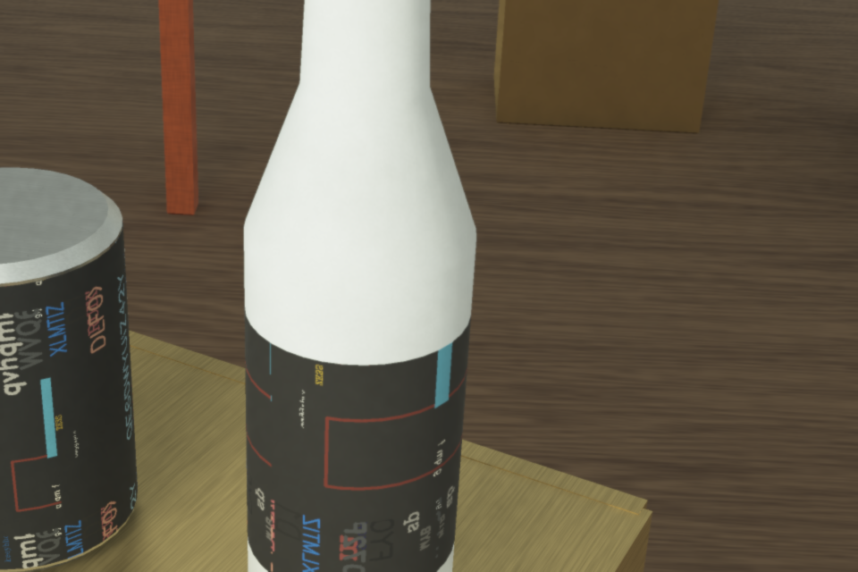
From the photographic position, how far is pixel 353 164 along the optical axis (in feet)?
1.156

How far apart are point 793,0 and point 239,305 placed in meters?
2.128

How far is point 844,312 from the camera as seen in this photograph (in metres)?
2.405

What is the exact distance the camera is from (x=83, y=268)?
427mm

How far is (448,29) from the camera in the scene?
3533mm

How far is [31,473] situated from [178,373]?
0.132m

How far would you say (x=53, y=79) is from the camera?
312.2 cm

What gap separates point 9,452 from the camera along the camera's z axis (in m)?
0.440

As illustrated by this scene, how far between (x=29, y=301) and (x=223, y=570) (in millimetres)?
112

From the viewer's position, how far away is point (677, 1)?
9.517 ft

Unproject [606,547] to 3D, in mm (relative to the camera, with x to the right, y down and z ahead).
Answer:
(59, 87, 493)

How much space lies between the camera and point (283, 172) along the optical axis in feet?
1.188

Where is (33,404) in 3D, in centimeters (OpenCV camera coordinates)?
(-11.6, 3.5, 43.5)

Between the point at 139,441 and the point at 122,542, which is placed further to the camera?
the point at 139,441

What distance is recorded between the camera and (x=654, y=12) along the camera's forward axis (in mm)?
2913

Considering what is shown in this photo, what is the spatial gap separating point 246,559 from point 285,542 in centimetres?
8.2

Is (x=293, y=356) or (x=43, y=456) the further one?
(x=43, y=456)

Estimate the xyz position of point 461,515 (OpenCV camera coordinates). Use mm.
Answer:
(11, 78, 504)

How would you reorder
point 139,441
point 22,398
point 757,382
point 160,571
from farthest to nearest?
point 757,382 > point 139,441 > point 160,571 > point 22,398

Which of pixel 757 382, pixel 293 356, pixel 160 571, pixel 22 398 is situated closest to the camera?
pixel 293 356

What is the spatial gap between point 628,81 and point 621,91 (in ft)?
0.082

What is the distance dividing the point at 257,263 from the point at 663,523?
5.221 ft
